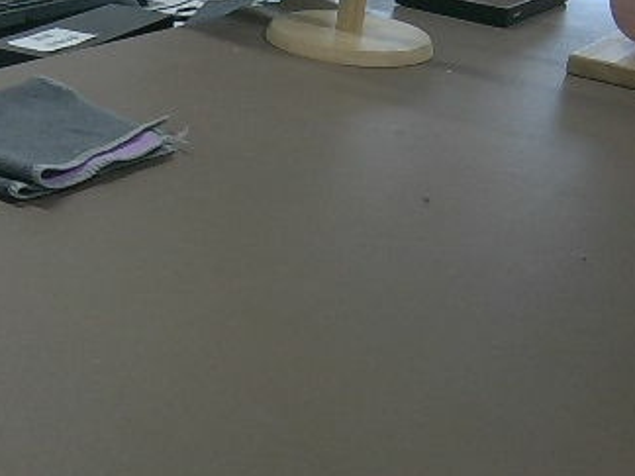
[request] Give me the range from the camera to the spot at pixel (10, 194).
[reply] About 18.3 in.
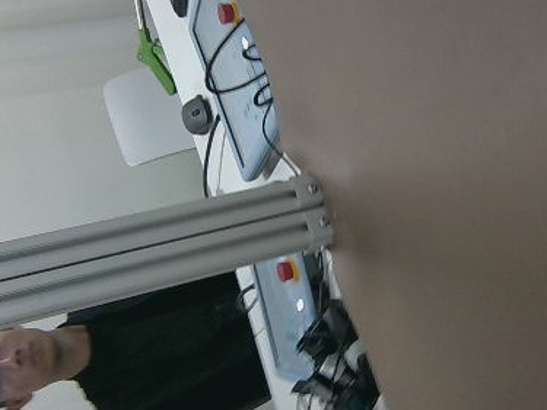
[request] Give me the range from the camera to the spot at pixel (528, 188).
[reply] About 12.5 in.
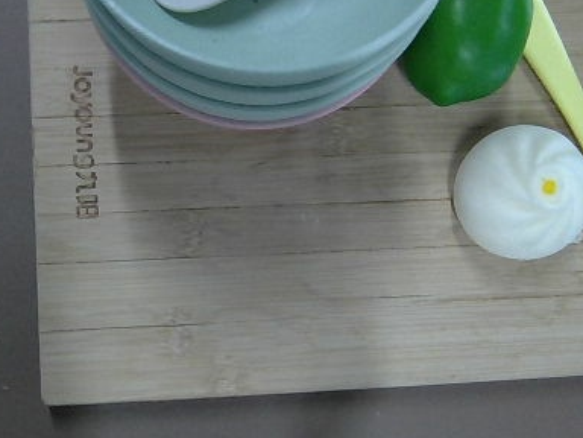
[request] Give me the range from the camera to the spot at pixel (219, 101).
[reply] About 9.7 in.
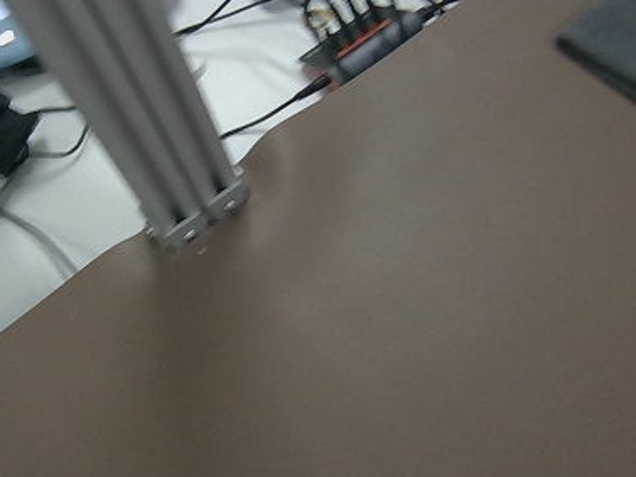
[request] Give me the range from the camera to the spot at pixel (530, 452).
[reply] About 16.8 in.
